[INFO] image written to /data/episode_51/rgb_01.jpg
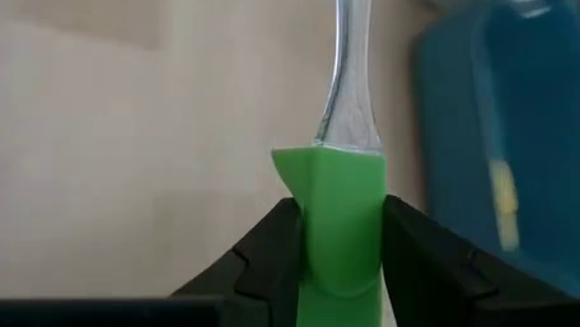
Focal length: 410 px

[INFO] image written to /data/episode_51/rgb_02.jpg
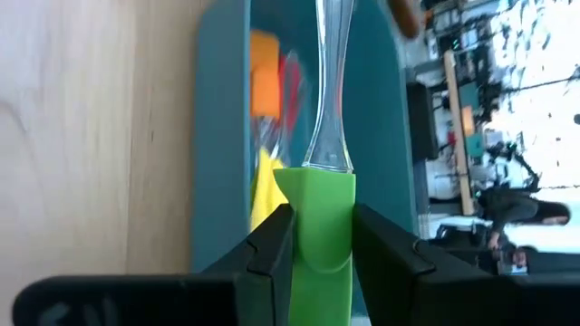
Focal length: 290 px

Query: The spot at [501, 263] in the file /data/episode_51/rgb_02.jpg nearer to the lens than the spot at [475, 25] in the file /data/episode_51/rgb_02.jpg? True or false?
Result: true
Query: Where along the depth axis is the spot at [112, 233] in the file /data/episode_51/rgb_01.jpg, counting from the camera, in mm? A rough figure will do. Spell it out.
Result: one hundred thirty-six millimetres
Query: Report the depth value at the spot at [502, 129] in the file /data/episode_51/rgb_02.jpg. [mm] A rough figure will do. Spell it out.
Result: two thousand four hundred eighty-one millimetres
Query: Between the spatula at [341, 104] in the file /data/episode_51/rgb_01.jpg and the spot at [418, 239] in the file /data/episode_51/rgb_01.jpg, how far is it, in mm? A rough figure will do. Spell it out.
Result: thirty-nine millimetres
